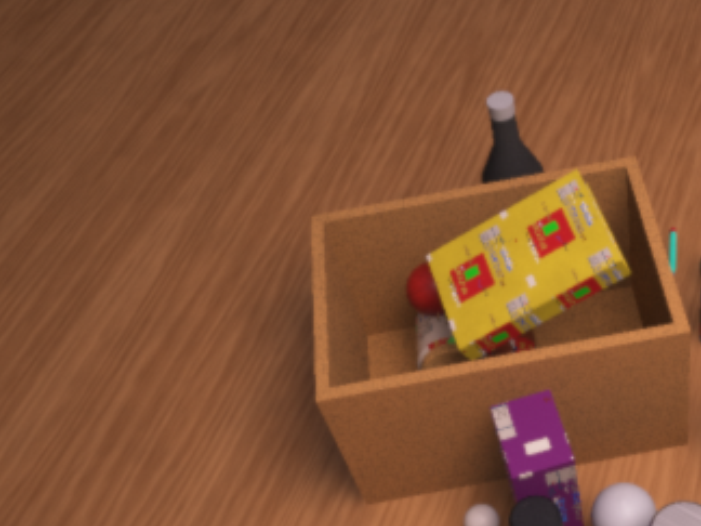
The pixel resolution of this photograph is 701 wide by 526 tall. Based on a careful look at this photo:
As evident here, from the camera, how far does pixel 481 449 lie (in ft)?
3.678

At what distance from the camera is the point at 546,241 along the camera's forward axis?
1.089 meters

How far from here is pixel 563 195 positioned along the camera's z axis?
3.623 ft

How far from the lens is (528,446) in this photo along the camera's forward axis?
3.287 ft

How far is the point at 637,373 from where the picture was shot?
1029 millimetres

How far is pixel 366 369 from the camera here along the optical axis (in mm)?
1302

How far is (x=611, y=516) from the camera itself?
1.038 metres

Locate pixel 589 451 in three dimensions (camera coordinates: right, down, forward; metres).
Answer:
(0.270, 0.215, 1.138)

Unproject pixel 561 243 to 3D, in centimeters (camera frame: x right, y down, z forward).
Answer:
(22.3, -2.1, 107.6)

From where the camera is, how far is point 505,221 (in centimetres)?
113.1

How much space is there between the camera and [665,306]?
1032 millimetres

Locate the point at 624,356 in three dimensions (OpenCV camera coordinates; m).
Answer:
(0.274, 0.093, 1.006)
